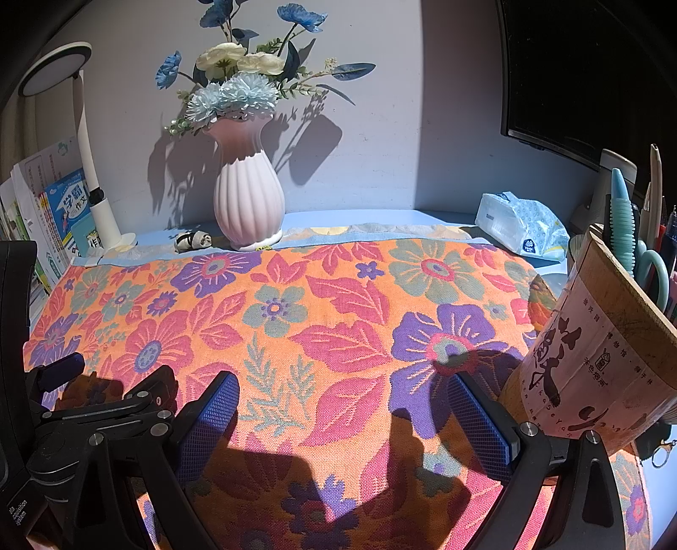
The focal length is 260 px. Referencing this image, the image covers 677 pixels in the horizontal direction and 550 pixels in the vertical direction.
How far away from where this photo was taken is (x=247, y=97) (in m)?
0.190

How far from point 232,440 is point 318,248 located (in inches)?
8.78

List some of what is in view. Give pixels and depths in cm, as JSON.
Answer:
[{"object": "tissue pack", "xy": [522, 230], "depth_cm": 25.1}, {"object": "pink vase", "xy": [249, 203], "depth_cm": 27.1}]

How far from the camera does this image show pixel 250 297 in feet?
0.782

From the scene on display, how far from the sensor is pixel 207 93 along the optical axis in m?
0.186

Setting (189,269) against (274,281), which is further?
(189,269)

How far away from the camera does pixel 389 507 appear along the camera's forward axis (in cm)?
10.2

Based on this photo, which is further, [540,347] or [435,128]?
[435,128]

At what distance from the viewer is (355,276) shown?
0.256m

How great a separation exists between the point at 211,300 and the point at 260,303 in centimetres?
5.4

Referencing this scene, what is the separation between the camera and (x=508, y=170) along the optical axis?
1.159ft

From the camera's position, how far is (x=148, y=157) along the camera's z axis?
336 millimetres

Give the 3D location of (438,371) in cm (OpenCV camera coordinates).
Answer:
(6.7, 4.9, 16.8)

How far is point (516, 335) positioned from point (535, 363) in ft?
0.314

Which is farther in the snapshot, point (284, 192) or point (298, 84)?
point (284, 192)

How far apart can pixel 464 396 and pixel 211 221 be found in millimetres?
488

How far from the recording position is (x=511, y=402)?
11.9cm

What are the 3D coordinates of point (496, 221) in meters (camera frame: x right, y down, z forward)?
(0.199, -0.102, 0.285)
